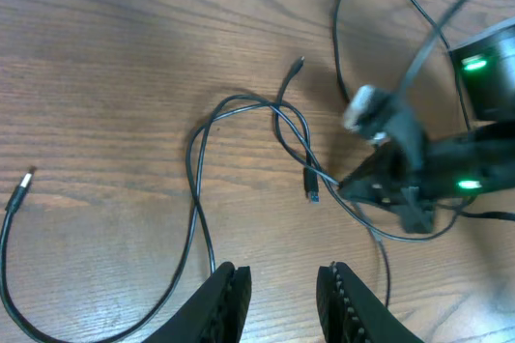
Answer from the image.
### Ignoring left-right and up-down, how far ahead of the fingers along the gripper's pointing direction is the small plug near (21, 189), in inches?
Approximately 6.6 in

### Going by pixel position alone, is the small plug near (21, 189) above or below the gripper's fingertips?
Above

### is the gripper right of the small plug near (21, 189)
Yes

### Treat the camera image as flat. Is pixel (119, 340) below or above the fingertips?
Below

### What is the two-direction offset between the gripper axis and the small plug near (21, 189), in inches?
Left 9.1 in, then down 2.5 in

